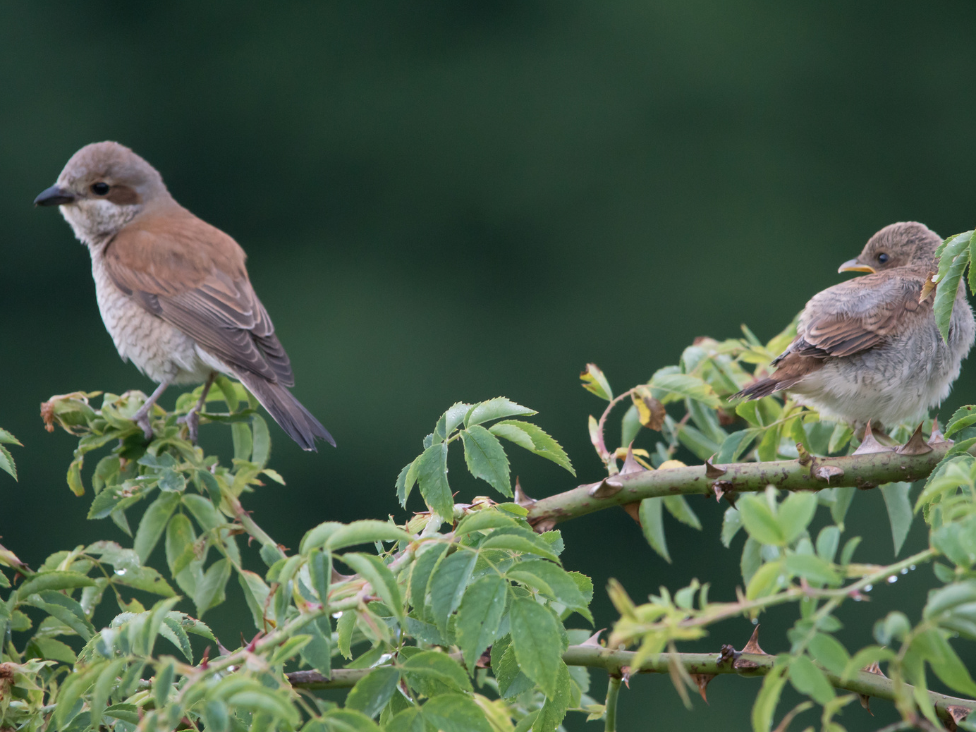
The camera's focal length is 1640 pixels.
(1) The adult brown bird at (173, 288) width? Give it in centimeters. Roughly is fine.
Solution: 7 centimeters.
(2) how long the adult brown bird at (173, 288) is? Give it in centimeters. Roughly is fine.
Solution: 16 centimeters.
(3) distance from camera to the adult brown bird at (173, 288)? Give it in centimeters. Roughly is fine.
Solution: 70 centimeters.
